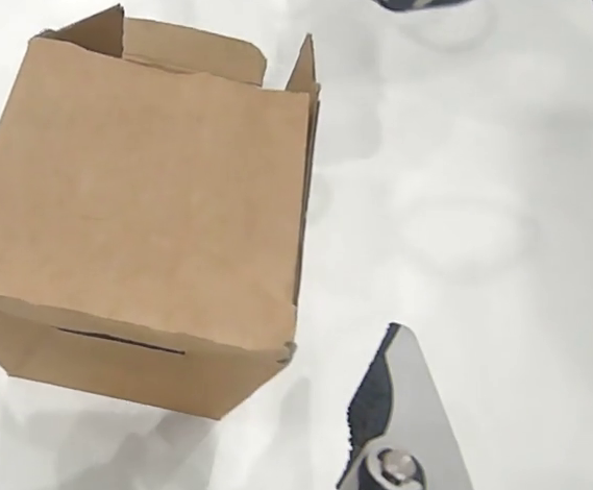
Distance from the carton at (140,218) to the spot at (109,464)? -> Approximately 9.6 centimetres
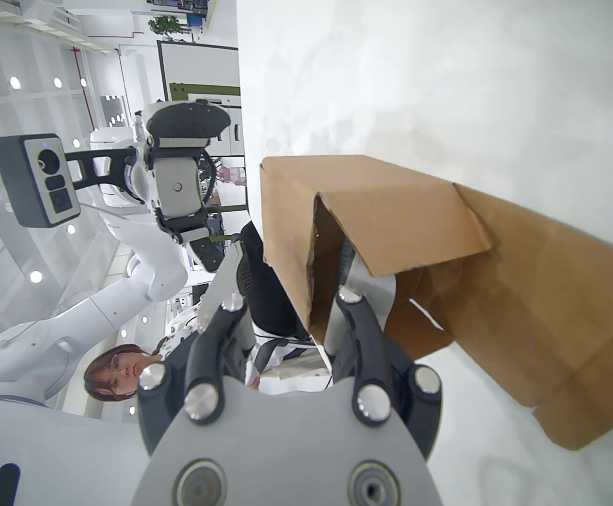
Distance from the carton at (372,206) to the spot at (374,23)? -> Approximately 14.1 centimetres
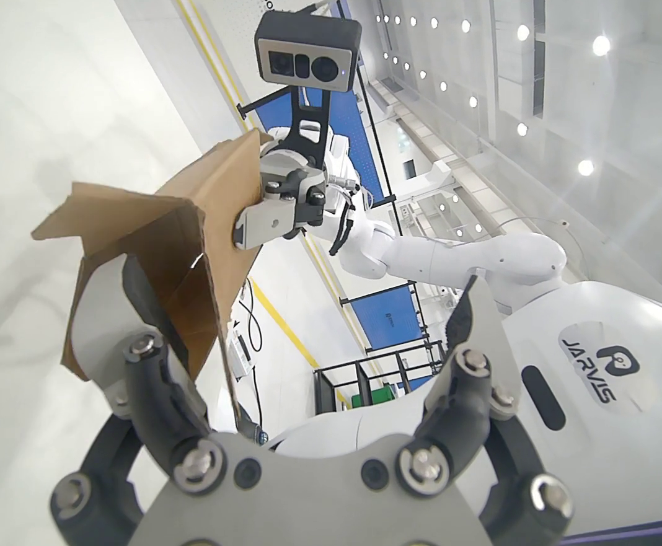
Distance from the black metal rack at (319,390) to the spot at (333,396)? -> Approximately 24.6 centimetres
